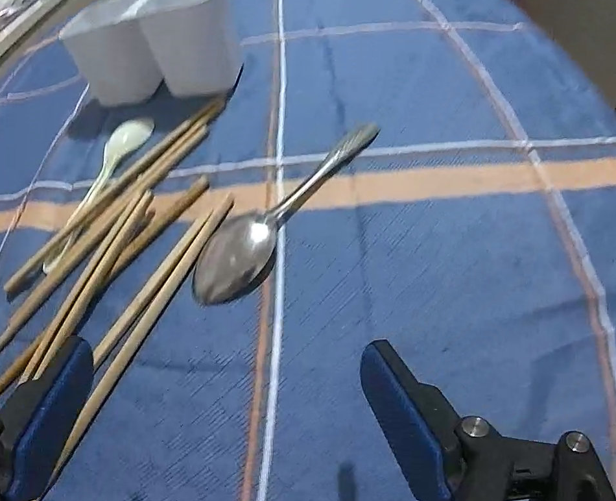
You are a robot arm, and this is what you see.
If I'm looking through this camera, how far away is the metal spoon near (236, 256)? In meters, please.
Depth: 0.210 m.

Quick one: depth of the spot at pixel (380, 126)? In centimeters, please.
The camera is 27.8 cm from the spot at pixel (380, 126).

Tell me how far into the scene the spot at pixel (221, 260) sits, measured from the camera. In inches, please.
Close to 8.3 in.

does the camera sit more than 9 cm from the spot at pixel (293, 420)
yes

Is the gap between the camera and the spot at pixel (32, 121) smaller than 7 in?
no

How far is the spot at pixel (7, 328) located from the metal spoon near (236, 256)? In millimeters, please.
They're about 159 mm apart.

